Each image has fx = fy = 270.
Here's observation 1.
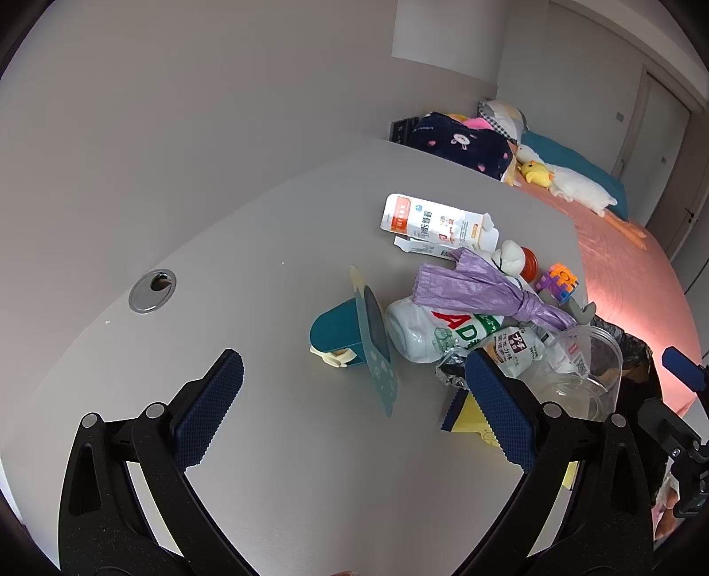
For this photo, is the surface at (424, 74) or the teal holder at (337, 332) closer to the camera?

the teal holder at (337, 332)

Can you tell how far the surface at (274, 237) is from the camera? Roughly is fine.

313 millimeters

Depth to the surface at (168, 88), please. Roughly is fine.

171 millimeters

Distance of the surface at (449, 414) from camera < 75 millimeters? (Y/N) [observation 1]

N

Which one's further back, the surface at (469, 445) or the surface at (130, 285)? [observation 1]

the surface at (130, 285)

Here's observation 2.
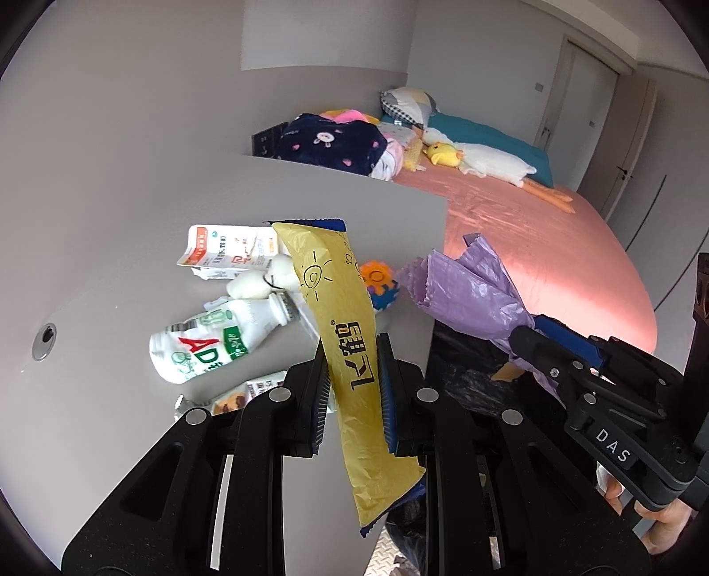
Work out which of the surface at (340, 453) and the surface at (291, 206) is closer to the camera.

the surface at (340, 453)

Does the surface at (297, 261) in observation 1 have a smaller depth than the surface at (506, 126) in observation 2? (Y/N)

Y

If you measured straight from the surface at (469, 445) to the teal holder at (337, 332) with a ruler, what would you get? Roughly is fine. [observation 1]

135 millimeters

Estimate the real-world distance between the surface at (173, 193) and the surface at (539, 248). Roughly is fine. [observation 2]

1265 millimeters

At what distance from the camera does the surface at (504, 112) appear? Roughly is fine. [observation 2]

2170 millimeters

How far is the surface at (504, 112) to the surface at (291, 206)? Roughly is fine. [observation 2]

2957 millimeters

